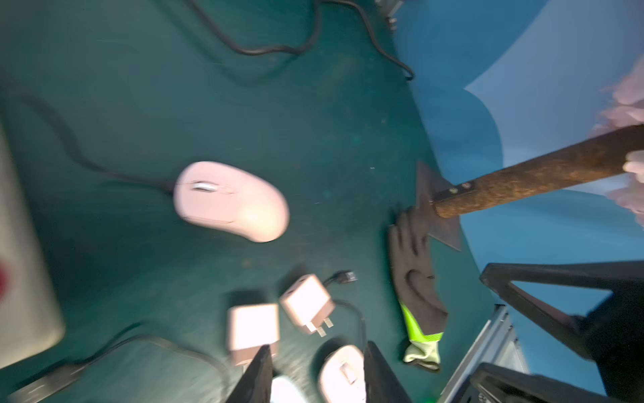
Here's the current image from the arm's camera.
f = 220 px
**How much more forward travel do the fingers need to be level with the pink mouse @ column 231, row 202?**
132 millimetres

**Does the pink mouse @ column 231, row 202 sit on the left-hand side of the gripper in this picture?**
Yep

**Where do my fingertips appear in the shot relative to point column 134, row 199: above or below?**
Below

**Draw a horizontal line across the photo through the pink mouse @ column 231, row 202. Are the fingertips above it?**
Nope

